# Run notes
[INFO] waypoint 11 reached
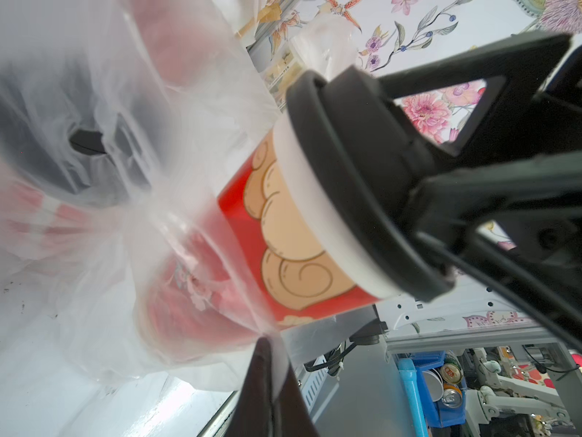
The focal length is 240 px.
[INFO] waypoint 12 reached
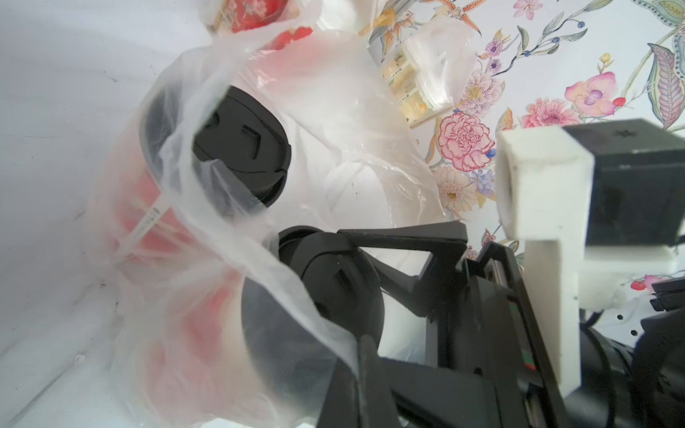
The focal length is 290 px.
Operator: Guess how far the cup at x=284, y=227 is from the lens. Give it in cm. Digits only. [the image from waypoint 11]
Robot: 7.8
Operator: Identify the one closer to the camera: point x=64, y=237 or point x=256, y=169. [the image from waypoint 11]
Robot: point x=256, y=169
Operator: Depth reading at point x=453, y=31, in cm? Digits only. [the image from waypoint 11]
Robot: 59.2
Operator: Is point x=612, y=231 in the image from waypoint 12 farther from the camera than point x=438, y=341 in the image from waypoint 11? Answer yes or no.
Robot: no
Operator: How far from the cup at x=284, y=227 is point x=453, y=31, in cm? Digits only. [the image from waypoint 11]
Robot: 75.7
